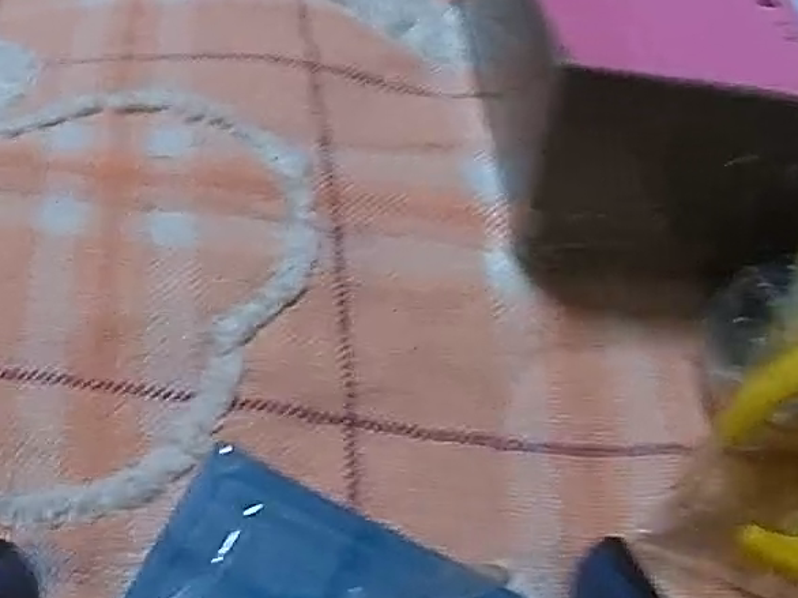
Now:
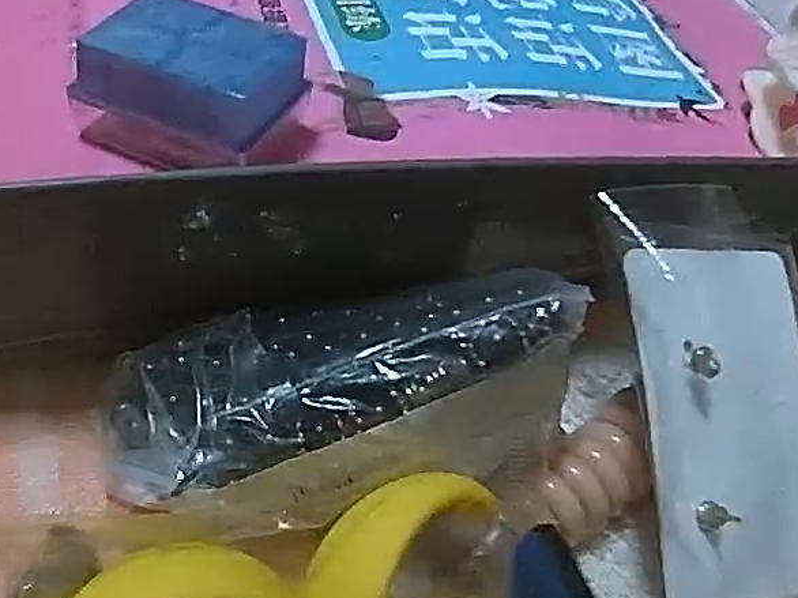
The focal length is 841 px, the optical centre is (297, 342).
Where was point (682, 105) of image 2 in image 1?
out of view
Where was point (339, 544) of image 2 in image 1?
out of view
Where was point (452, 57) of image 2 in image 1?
out of view
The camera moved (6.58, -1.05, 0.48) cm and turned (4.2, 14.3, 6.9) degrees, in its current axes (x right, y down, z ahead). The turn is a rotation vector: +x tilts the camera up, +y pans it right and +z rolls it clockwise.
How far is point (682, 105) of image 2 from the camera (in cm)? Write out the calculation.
Match in image 1: out of view, so can't triangulate
Depth by eye ≈ 22.1 cm
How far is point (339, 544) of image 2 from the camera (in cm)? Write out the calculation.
Match in image 1: out of view, so can't triangulate
Depth by eye ≈ 10.3 cm
